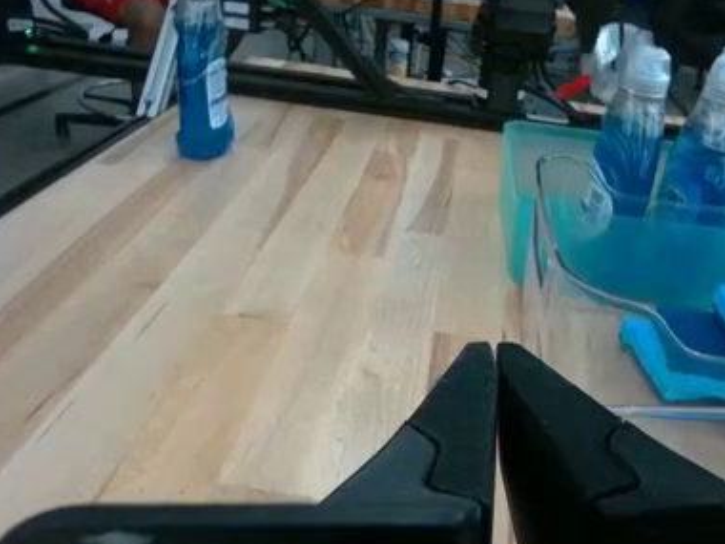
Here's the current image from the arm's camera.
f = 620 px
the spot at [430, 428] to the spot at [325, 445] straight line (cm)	24.4
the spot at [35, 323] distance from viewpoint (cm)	38.2
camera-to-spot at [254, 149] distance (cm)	63.2
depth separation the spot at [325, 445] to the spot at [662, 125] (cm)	10.5
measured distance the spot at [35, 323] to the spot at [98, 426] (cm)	10.0
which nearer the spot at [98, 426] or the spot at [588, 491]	spot at [588, 491]
